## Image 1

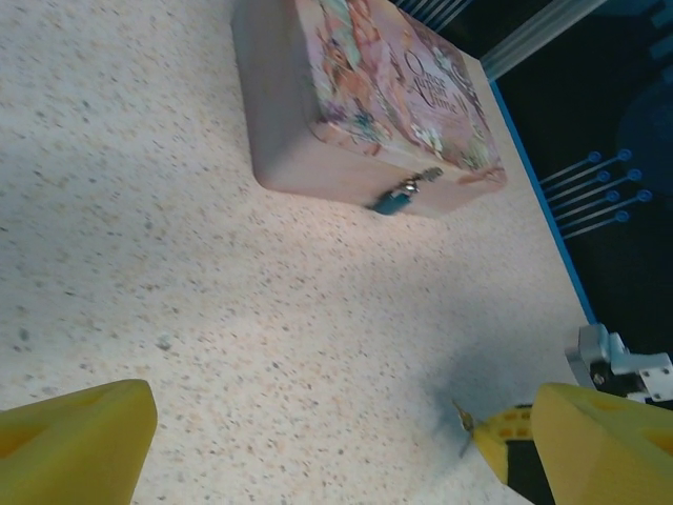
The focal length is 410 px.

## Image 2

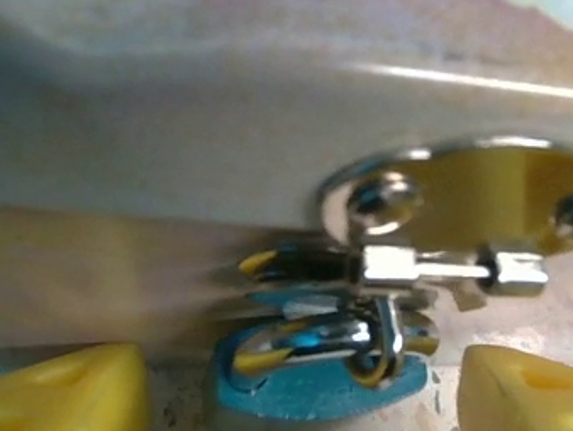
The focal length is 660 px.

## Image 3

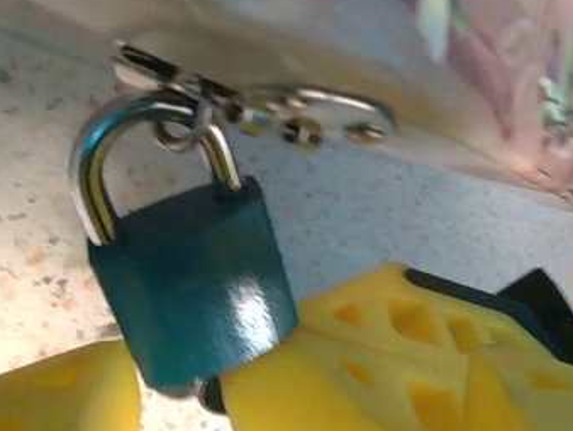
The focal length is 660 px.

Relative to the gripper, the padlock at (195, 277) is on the left.
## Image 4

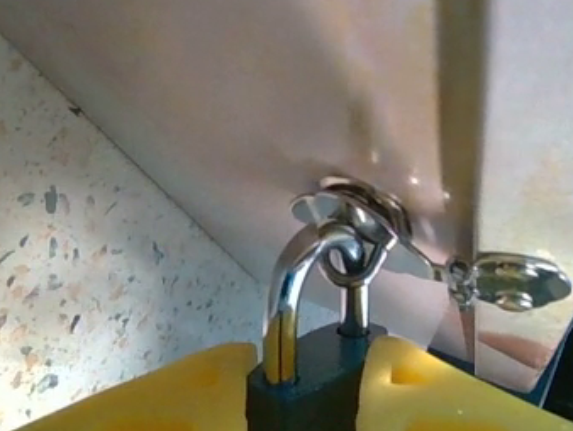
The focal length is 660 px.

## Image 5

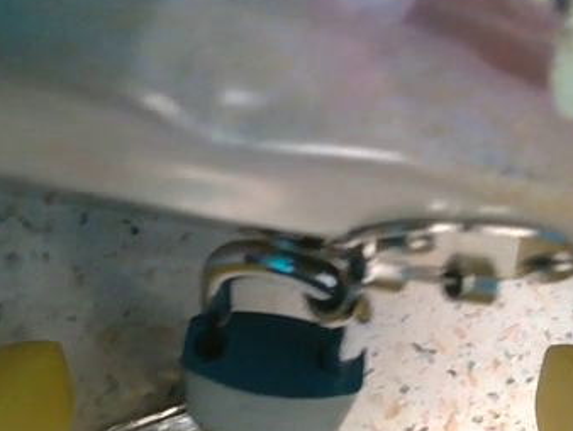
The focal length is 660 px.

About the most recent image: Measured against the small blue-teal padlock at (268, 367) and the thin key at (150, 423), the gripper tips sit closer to the small blue-teal padlock.
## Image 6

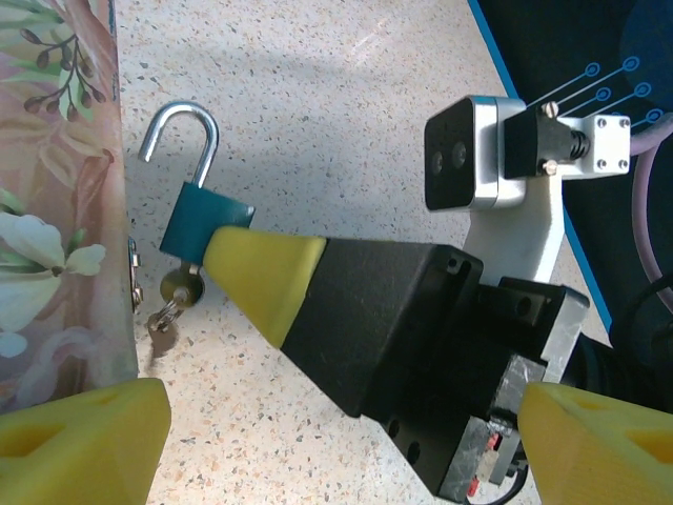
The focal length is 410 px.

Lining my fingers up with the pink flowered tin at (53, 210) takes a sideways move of 0.07 m left.
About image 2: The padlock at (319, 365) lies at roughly 0.09 m from the camera.
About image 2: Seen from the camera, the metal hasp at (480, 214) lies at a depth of 0.06 m.
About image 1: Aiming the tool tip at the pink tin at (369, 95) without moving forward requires 0.02 m right and 0.04 m up.
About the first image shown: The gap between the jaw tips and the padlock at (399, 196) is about 0.28 m.
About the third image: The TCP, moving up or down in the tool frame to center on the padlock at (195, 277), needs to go 0.02 m up.
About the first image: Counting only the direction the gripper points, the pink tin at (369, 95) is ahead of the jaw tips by 0.25 m.
